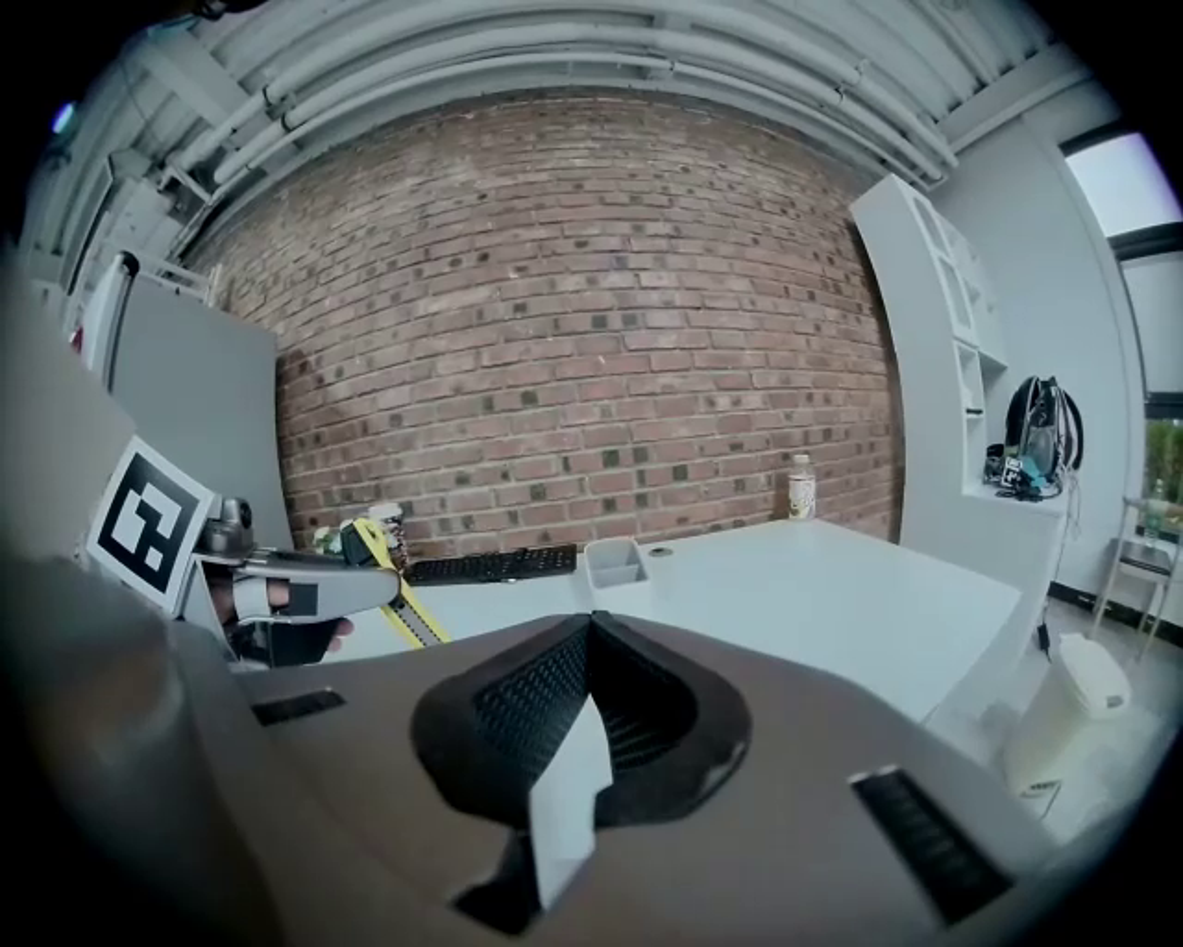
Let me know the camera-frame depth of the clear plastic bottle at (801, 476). About 64.1 cm.
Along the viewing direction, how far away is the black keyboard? About 59.8 cm.
